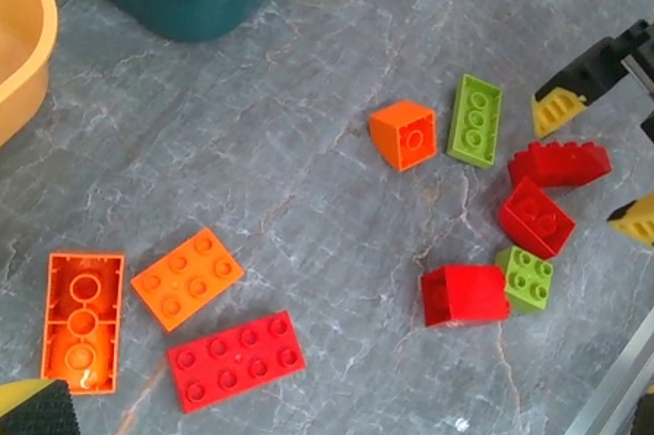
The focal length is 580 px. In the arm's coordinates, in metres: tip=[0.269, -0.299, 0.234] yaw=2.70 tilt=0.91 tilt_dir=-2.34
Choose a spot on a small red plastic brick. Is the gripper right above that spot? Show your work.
Small red plastic brick: at (215, 368)
Where the gripper would land: (193, 424)
Error right in the image ≈ 0.005 m
Error up in the image ≈ 0.026 m
Image right, in the arm's axes = (cos(yaw), sin(yaw)) = (cos(2.70), sin(2.70)) = (-0.904, 0.427)
Image up, in the arm's axes = (-sin(yaw), cos(yaw)) = (-0.427, -0.904)
Move = error right × image right + error up × image up = 0.005 × (-0.904, 0.427) + 0.026 × (-0.427, -0.904) = (-0.016, -0.021) m
Goal = tip + move = (0.269, -0.299) + (-0.016, -0.021) = (0.253, -0.320) m
Length of the move = √((-0.016)² + (-0.021)²) = 0.026 m
Lined up (within 0.02 m)? 0.026 ≥ 0.02, so no
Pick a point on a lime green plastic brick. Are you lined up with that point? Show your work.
Lime green plastic brick: at (478, 105)
Where the gripper would land: (193, 424)
Error right in the image ≈ 0.179 m
Error up in the image ≈ 0.214 m
Image right, in the arm's axes = (cos(yaw), sin(yaw)) = (cos(2.70), sin(2.70)) = (-0.904, 0.427)
Image up, in the arm's axes = (-sin(yaw), cos(yaw)) = (-0.427, -0.904)
Move = error right × image right + error up × image up = 0.179 × (-0.904, 0.427) + 0.214 × (-0.427, -0.904) = (-0.253, -0.117) m
Goal = tip + move = (0.269, -0.299) + (-0.253, -0.117) = (0.016, -0.416) m
Length of the move = √((-0.253)² + (-0.117)²) = 0.279 m
Lined up (within 0.02 m)? 0.279 ≥ 0.02, so no
